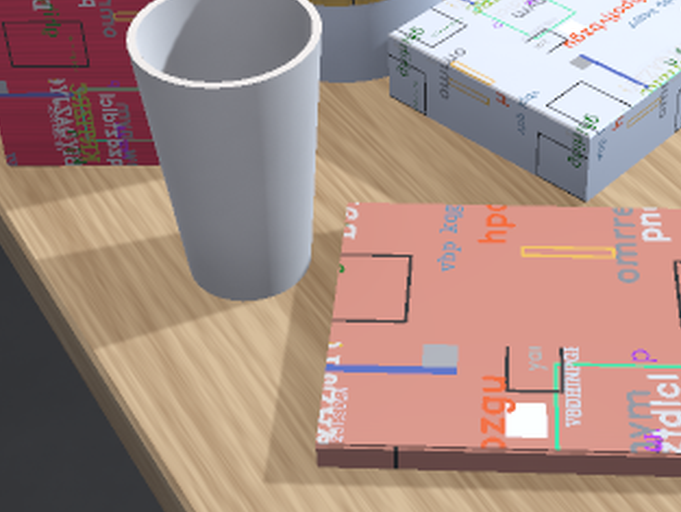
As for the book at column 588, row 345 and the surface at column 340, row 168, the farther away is the surface at column 340, row 168.
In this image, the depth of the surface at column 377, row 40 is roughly 664 mm.
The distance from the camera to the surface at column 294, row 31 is 545 mm.
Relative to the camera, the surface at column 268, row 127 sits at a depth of 517 mm.
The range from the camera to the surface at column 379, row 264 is 572 mm.
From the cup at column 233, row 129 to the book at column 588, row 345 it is 144 mm.
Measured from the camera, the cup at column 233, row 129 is 513 mm away.
